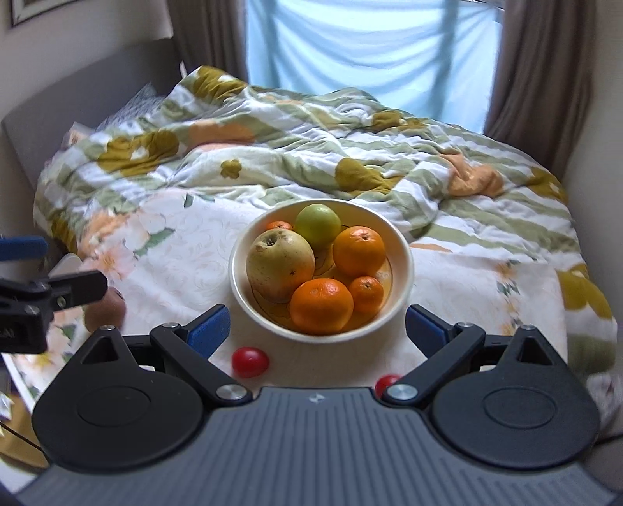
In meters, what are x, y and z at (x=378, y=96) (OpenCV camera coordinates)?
(0.315, -0.724, 1.309)

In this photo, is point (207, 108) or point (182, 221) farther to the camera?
point (207, 108)

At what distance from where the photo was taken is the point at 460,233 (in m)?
0.63

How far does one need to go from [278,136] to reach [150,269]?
684 millimetres

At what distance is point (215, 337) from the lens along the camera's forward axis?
0.11 meters

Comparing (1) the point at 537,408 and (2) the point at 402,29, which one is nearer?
(1) the point at 537,408

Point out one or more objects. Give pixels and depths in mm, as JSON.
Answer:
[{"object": "green apple", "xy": [318, 224], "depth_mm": 316}, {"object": "fruit bowl", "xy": [403, 269], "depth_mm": 298}, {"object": "yellowish apple", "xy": [279, 265], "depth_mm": 265}]

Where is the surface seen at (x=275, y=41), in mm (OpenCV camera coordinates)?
(-213, -1072, 1280)

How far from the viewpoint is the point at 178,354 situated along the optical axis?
0.07 m

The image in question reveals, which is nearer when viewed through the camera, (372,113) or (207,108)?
(207,108)

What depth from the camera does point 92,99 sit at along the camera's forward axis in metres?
0.89

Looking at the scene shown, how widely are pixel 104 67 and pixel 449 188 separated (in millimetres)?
1513

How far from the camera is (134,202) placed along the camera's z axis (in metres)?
0.73

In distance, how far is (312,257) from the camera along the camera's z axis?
282 millimetres

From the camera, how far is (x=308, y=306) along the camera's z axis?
0.25m

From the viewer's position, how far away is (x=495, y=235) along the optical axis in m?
0.62

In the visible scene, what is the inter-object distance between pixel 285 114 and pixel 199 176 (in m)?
0.36

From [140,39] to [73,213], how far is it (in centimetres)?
105.3
